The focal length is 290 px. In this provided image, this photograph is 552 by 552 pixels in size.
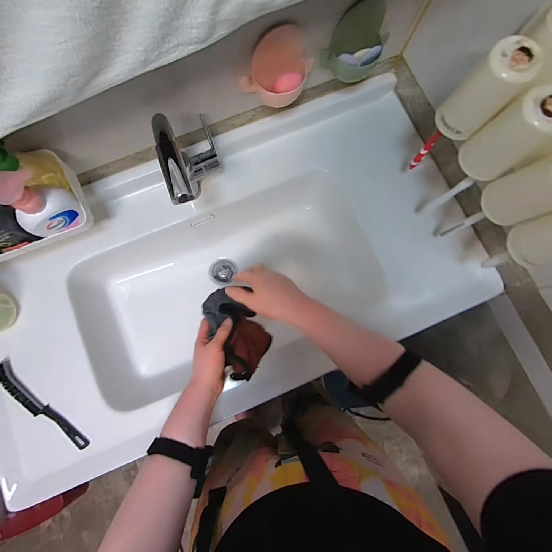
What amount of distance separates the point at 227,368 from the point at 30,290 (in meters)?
0.44

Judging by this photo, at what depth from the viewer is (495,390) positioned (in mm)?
753

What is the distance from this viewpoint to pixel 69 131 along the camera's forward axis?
18.43 inches

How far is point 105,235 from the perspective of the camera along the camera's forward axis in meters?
0.61

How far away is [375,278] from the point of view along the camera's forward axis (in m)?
0.66

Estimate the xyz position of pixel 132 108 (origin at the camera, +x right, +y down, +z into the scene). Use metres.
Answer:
(-0.263, -0.303, 0.519)

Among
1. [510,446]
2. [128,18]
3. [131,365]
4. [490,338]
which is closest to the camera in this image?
[128,18]

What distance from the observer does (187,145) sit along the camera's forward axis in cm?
58.7

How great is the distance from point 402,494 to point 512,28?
2.288 feet

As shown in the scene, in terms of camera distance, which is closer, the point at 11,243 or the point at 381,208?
the point at 11,243

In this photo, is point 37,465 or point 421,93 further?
point 421,93

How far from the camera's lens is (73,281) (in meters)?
0.56

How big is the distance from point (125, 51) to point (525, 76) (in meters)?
0.44

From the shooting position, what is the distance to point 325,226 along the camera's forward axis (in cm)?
70.9

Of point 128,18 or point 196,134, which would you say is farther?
point 196,134

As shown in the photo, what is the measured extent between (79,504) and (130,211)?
148.5 centimetres

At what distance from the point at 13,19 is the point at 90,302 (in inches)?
19.58

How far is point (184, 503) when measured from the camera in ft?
1.13

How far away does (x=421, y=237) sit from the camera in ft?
2.14

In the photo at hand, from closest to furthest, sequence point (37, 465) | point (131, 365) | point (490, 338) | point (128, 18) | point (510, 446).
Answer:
1. point (128, 18)
2. point (510, 446)
3. point (37, 465)
4. point (131, 365)
5. point (490, 338)

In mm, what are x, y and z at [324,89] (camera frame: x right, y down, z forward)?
(96, -382, 620)

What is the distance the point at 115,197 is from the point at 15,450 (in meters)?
0.53

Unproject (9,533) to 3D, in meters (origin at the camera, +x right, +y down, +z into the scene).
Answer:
(-1.102, 1.066, 1.061)
